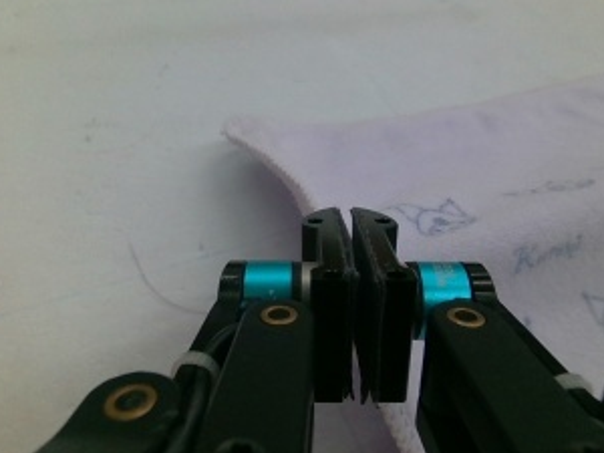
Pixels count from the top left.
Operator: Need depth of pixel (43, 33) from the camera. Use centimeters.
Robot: 22.0cm.
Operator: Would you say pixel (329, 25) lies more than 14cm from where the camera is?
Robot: Yes.
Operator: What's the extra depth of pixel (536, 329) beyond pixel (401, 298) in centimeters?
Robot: 8.6cm.
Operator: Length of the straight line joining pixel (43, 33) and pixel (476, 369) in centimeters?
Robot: 25.2cm.
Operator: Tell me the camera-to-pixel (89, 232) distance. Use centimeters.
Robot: 15.4cm.
